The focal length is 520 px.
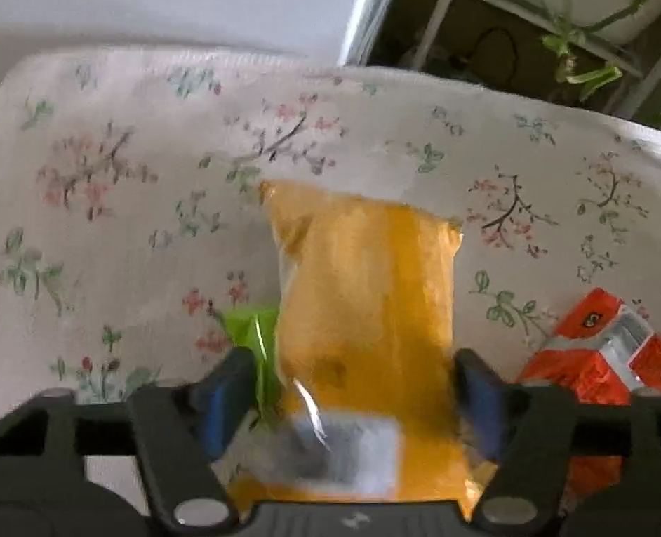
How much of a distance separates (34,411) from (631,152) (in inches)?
14.12

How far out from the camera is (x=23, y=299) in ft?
0.562

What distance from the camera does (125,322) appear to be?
0.580 ft

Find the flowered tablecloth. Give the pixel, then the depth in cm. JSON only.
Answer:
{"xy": [116, 199], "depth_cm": 20.3}

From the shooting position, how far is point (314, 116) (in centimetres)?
25.2

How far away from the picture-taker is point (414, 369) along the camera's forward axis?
115mm

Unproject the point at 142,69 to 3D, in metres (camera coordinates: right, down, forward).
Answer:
(-0.099, -0.102, 0.246)

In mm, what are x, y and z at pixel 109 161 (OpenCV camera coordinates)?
(-97, -45, 212)

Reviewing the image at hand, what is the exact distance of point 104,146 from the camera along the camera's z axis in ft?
0.707

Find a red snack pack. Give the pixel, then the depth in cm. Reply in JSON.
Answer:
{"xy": [608, 361], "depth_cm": 17.8}

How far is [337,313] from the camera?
0.123 metres

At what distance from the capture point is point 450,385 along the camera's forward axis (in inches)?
4.58

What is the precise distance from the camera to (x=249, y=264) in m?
0.201

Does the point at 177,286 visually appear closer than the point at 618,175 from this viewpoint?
Yes

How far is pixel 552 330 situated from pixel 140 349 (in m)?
0.168

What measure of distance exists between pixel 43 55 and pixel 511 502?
0.293 meters

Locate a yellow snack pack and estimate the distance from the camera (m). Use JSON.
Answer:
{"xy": [369, 297], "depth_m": 0.123}

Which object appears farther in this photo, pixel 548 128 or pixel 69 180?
pixel 548 128

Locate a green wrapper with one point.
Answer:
(250, 333)

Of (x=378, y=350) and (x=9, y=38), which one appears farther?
(x=9, y=38)

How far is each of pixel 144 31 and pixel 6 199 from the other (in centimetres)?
14.0
